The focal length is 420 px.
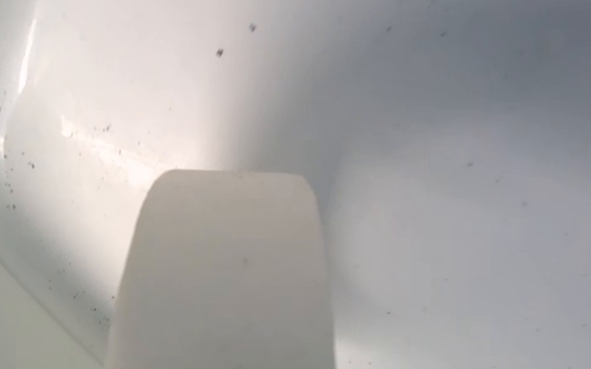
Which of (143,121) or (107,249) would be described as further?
(107,249)

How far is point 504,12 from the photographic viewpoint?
0.142 meters

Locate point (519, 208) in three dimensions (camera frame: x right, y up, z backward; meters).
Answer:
(0.071, -0.009, -0.160)

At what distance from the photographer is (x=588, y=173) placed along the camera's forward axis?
0.513 ft

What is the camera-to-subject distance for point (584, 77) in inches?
5.82

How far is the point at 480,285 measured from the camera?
17.0 centimetres

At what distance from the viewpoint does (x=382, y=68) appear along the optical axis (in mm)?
147

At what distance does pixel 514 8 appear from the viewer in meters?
0.142

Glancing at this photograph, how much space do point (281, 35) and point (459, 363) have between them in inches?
5.43

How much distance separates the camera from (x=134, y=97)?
0.151 m

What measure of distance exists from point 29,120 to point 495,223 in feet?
0.586

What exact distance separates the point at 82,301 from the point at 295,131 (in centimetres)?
12.5

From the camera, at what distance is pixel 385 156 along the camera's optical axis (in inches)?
6.15

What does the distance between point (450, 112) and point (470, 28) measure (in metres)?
0.022

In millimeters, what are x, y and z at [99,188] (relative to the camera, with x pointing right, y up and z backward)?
(-83, -1, -163)

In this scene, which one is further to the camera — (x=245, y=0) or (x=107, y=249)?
(x=107, y=249)

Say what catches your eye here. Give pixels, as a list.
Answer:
- cream masking-tape roll [217,363]
